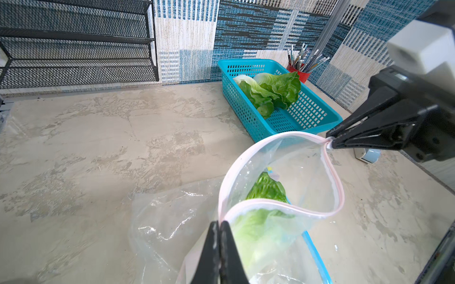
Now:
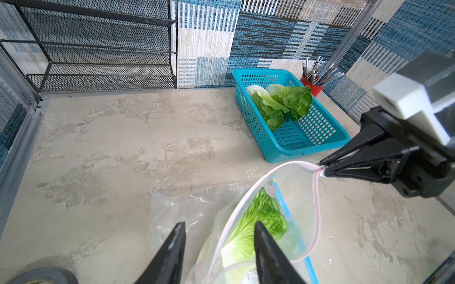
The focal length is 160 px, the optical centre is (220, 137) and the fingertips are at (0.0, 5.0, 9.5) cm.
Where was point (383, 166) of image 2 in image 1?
[395, 131]
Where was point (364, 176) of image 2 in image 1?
[374, 145]
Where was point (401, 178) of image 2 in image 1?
[415, 142]
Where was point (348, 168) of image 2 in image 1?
[357, 138]
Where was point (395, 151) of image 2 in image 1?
[410, 113]
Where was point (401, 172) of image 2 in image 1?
[415, 135]
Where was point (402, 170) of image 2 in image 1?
[417, 133]
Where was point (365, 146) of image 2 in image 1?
[375, 112]
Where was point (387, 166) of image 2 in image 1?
[400, 131]
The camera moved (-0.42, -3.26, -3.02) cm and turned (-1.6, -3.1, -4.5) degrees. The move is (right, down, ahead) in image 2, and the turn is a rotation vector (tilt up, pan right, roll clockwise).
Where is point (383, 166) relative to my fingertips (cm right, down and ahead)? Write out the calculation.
Match in image 1: (395, 131)
Lens distortion: small, but non-square pixels can throw off triangulation
Depth by eye ≈ 20.8 cm
Right of the camera ≈ 21.4 cm
Down from the camera ≈ 3.5 cm
Offset = (right, down, depth) - fingertips = (21.4, 3.5, 20.8) - (0.0, 5.0, 9.5) = (21.4, -1.5, 11.3) cm
Is that point where the fingertips would close? no
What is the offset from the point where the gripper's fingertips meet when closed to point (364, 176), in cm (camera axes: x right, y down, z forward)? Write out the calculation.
Match in image 1: (374, 145)
Lens distortion: small, but non-square pixels can throw off triangulation
Depth by eye ≈ 21.8 cm
Right of the camera ≈ 19.8 cm
Down from the camera ≈ 5.1 cm
Offset = (right, down, depth) - fingertips = (19.8, 5.1, 21.8) - (0.0, 5.0, 9.5) = (19.8, 0.1, 12.3) cm
Is that point where the fingertips would close? no
